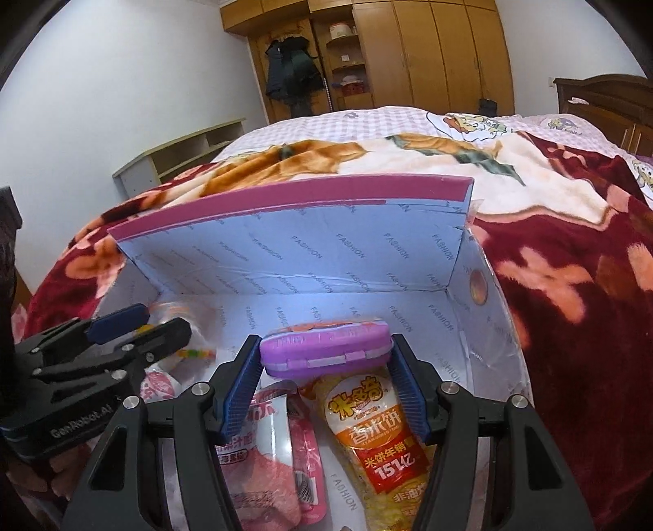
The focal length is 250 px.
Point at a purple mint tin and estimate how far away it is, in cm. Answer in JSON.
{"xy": [326, 351], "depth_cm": 9.7}
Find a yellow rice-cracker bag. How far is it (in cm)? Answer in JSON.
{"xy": [379, 445], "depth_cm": 8.5}
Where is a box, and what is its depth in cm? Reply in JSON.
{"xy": [306, 253], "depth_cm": 15.5}
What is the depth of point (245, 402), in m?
0.084
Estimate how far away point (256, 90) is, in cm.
253.1
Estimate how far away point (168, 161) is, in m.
1.194
